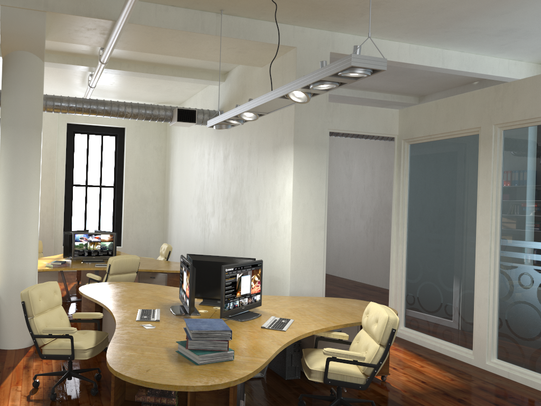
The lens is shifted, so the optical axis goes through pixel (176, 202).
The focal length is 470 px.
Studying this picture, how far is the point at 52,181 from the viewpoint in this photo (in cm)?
1213

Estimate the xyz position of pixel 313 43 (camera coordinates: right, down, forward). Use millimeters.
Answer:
(1942, -2273, 6686)

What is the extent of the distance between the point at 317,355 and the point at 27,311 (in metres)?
2.75

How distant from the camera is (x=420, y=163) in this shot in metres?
6.78

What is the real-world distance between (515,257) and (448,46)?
357 cm

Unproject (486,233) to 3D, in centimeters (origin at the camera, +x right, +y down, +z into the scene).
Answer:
(374, 37, 567)

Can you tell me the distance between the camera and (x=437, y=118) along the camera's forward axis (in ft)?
21.1

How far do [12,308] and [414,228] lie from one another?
5.69 m

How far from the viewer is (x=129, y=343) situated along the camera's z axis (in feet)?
12.3

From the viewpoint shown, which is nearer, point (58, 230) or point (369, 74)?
point (369, 74)

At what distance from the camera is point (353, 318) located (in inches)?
192

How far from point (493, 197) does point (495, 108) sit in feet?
3.53

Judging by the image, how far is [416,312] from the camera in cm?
676

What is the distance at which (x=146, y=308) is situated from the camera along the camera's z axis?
198 inches

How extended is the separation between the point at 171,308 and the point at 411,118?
463cm

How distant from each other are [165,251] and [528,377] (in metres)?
6.25

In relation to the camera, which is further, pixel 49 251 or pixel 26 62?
pixel 49 251

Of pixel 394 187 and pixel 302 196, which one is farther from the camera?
pixel 394 187

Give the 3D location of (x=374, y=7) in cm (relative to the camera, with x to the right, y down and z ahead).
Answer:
(250, -247, 592)

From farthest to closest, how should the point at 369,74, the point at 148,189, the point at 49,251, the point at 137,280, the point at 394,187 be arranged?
1. the point at 148,189
2. the point at 49,251
3. the point at 137,280
4. the point at 394,187
5. the point at 369,74

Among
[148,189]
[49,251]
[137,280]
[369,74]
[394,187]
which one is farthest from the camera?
[148,189]

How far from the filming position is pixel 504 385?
16.8 feet

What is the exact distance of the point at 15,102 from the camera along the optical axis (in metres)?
5.82
